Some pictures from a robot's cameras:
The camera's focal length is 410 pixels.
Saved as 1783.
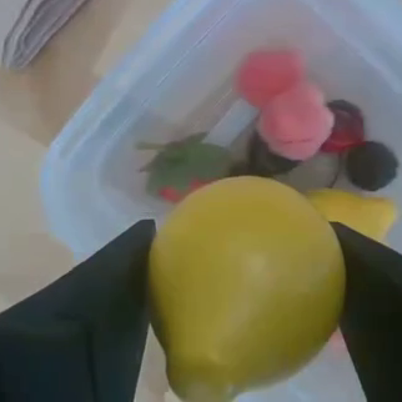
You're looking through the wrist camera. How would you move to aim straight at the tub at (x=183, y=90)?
Needs 2.4 centimeters to the left and 2.6 centimeters up to point at the tub at (x=183, y=90).

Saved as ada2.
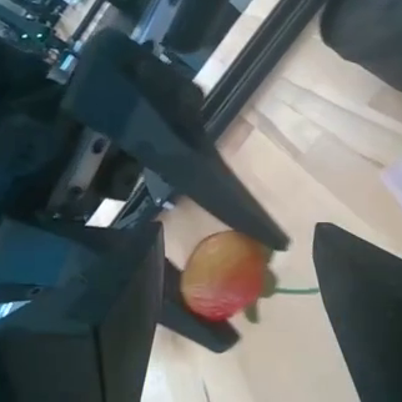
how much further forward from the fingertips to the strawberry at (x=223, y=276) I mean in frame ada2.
Roughly 0.9 centimeters.

